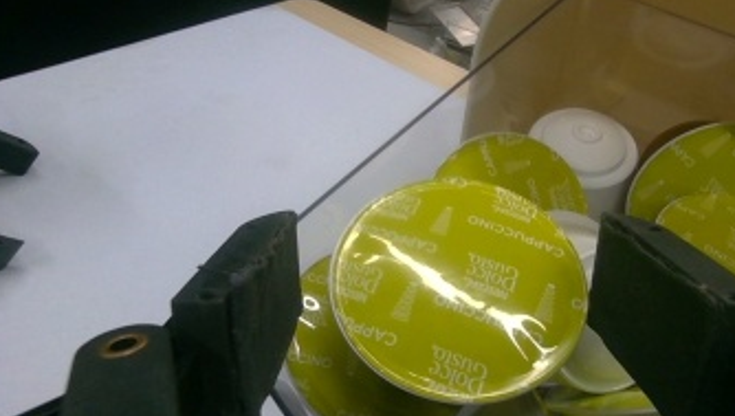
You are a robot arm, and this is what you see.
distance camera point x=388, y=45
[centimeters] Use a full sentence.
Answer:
The range from the camera to point x=388, y=45 is 52.2cm.
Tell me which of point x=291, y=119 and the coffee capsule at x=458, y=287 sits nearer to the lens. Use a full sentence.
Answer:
Between the coffee capsule at x=458, y=287 and point x=291, y=119, the nearer to the camera turns out to be the coffee capsule at x=458, y=287.
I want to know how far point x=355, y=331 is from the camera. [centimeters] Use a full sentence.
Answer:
Point x=355, y=331 is at a depth of 8.0cm.
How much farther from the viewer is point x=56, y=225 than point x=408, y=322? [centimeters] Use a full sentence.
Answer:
Compared with point x=408, y=322, point x=56, y=225 is farther from the lens by 22.2cm.
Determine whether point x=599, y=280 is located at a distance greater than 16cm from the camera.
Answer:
no
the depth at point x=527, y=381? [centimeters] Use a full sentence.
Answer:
The range from the camera to point x=527, y=381 is 7.9cm.
